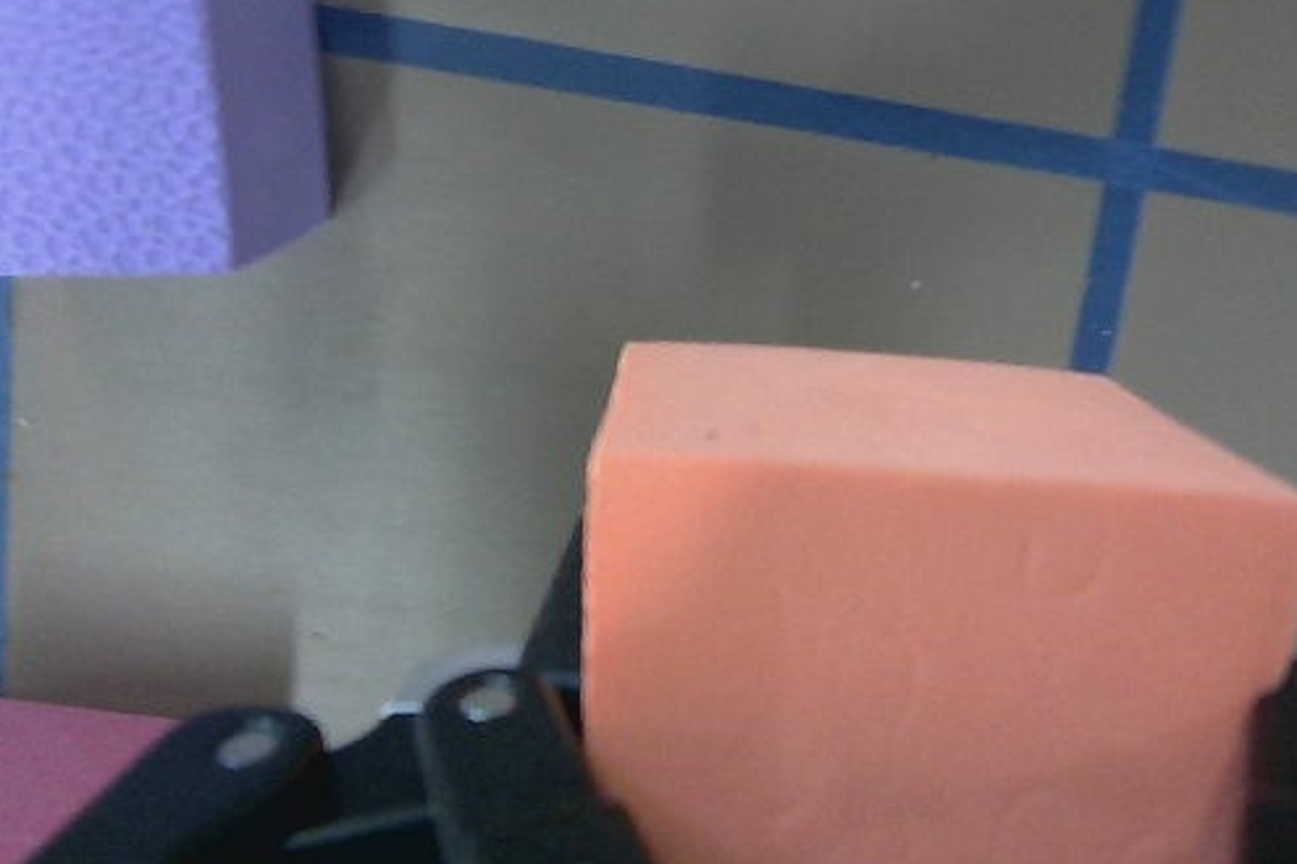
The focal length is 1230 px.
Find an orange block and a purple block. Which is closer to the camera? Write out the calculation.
Orange block: at (935, 626), depth ~ 10.9 cm
Purple block: at (119, 69), depth ~ 19.4 cm
Compare the depths: 10.9 < 19.4
Closer to the camera: orange block
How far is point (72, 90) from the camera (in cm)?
19.5
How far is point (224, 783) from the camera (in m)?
0.096
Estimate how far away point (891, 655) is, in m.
0.109
